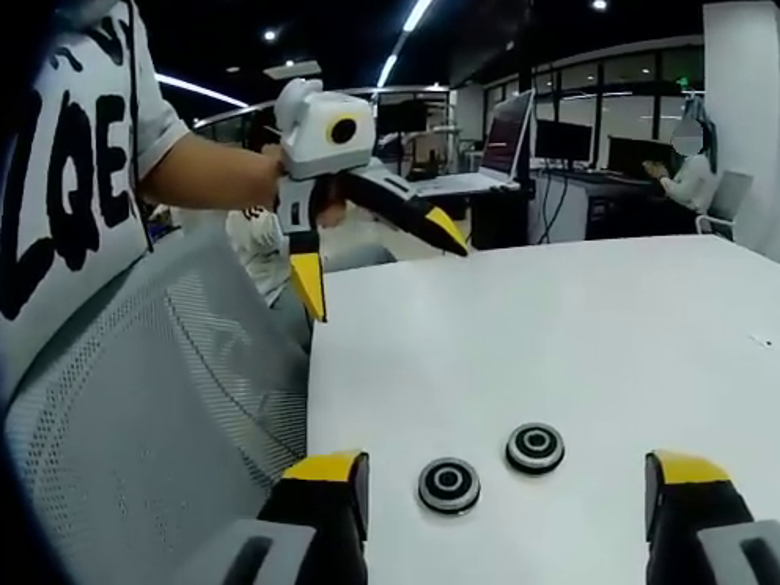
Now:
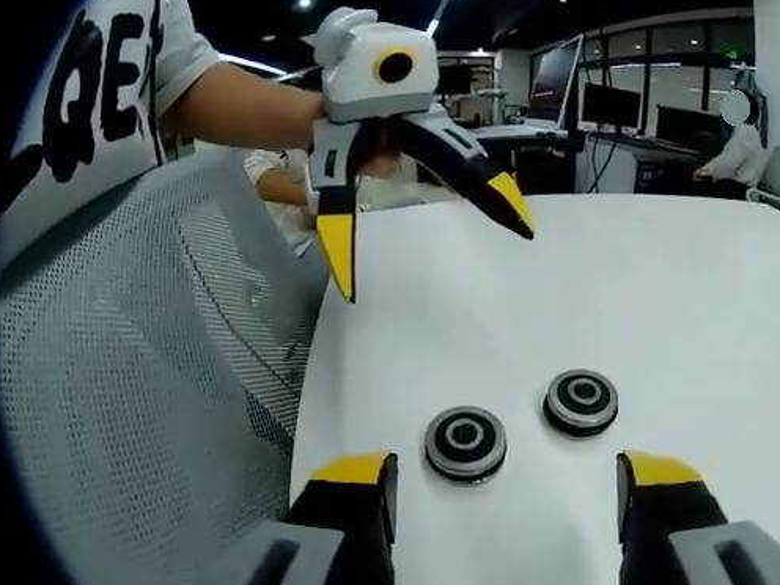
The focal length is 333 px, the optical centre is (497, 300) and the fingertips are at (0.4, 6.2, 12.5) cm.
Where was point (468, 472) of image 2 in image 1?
[452, 507]
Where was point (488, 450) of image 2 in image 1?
[466, 489]
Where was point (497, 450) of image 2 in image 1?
[473, 489]
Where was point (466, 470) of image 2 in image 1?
[450, 505]
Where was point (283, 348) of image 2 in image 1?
[280, 412]
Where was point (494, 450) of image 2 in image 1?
[471, 489]
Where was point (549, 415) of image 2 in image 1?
[511, 460]
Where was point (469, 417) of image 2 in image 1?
[450, 466]
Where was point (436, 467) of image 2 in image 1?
[427, 504]
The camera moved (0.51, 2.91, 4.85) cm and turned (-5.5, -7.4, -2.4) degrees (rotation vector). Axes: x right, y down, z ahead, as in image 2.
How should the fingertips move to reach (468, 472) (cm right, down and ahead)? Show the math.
Match in image 1: (452, 507)
Lens distortion: too large to triangulate
Estimated depth: about 14.2 cm
Right of the camera: about -1.4 cm
Down from the camera: about 8.2 cm
From the fingertips = (right, down, depth) - fingertips = (-1.4, 8.2, 14.2) - (0.4, 6.2, 12.5) = (-1.8, 2.0, 1.7) cm
Is that point where the fingertips would close? no
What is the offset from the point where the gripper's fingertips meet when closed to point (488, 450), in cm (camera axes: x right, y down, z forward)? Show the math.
Match in image 1: (466, 489)
Lens distortion: too large to triangulate
Estimated depth: about 15.0 cm
Right of the camera: about -0.4 cm
Down from the camera: about 7.3 cm
From the fingertips = (right, down, depth) - fingertips = (-0.4, 7.3, 15.0) - (0.4, 6.2, 12.5) = (-0.8, 1.1, 2.5) cm
Is that point where the fingertips would close? no
